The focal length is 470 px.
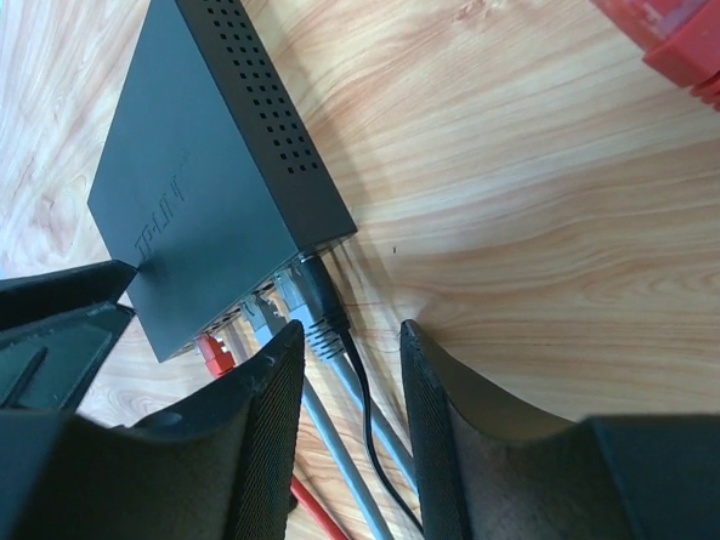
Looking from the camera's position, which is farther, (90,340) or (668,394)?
(90,340)

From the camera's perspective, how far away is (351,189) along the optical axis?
15.0 cm

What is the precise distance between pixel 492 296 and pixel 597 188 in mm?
39

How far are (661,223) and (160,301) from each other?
20.5cm

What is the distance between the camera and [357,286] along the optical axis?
0.531ft

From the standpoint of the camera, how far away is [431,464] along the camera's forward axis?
3.64 inches

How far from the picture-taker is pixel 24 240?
1.781 feet

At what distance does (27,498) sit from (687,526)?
0.042 m

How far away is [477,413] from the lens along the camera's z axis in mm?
77

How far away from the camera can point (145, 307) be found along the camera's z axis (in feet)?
0.796

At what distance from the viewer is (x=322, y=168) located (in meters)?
0.152

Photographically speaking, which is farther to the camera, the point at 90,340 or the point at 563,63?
the point at 90,340

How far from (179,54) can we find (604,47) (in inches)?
4.90

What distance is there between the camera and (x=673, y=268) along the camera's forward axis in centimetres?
9.4

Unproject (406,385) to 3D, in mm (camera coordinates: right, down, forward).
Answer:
(13, 34, 138)

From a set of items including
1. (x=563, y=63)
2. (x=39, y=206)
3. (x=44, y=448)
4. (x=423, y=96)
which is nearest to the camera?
(x=44, y=448)

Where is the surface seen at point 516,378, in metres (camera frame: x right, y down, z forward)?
(0.042, 0.029, 0.128)
